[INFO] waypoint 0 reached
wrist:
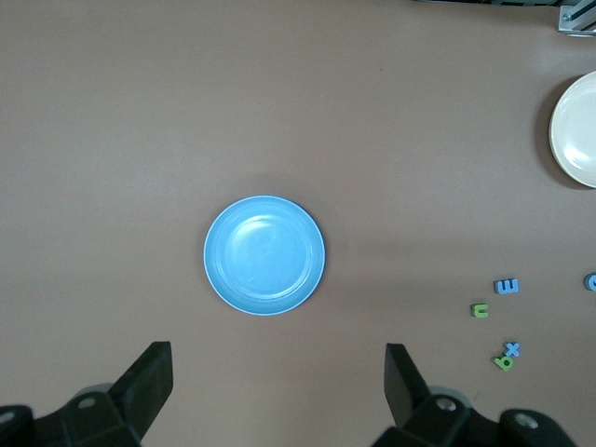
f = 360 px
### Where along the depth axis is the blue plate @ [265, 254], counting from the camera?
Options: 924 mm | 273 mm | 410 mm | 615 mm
615 mm

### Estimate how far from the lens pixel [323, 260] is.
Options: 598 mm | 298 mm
598 mm

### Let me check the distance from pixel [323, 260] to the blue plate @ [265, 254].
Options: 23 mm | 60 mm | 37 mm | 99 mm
99 mm

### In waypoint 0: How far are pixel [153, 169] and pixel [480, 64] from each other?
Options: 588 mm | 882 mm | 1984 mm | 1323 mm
588 mm

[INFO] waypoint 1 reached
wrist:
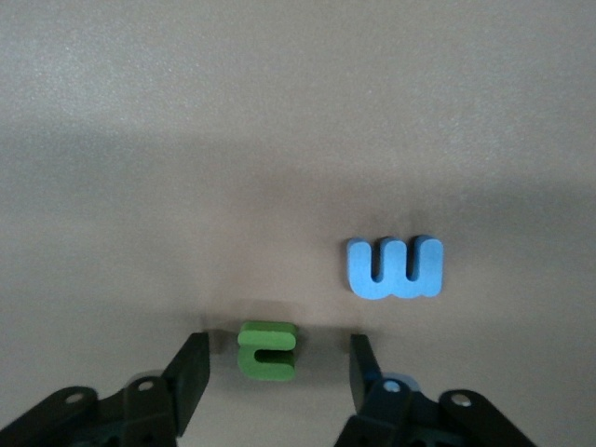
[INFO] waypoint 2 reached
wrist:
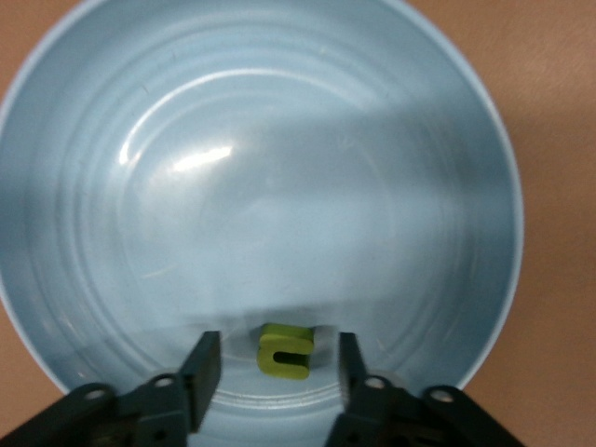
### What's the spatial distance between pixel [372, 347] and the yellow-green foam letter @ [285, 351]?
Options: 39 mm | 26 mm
39 mm

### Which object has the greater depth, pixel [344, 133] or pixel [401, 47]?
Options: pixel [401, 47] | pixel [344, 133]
pixel [344, 133]

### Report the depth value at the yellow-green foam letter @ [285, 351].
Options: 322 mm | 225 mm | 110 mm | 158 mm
158 mm

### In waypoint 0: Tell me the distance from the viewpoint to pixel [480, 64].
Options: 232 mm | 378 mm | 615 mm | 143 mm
615 mm

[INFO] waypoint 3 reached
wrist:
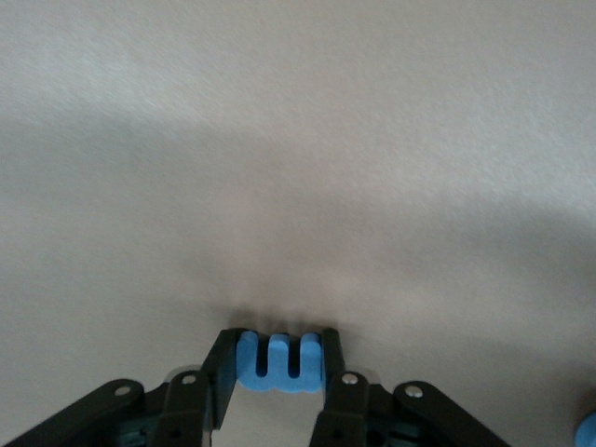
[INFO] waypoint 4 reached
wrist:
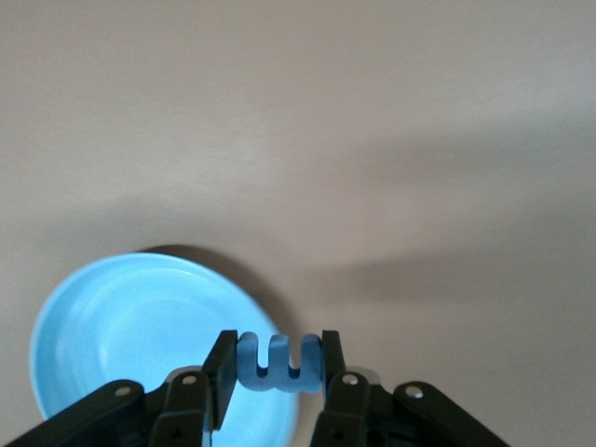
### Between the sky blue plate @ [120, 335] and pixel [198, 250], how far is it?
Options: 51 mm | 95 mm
95 mm

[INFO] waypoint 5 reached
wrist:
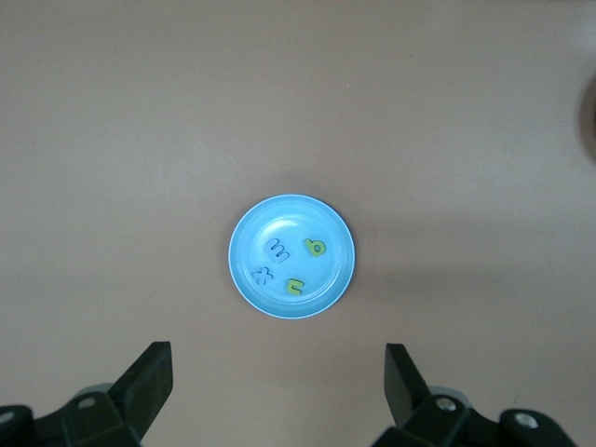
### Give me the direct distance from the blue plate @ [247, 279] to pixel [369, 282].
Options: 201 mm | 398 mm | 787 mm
201 mm

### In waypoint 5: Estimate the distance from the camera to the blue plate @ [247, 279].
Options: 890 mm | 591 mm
591 mm

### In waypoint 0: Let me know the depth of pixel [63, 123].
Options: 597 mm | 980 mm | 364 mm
597 mm

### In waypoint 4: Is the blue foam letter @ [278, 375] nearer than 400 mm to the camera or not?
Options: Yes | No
Yes

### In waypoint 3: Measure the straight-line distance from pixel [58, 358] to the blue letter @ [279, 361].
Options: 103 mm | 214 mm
103 mm

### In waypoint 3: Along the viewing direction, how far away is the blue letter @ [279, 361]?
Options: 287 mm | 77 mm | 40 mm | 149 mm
149 mm

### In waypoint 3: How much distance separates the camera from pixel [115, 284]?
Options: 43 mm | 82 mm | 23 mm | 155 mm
155 mm

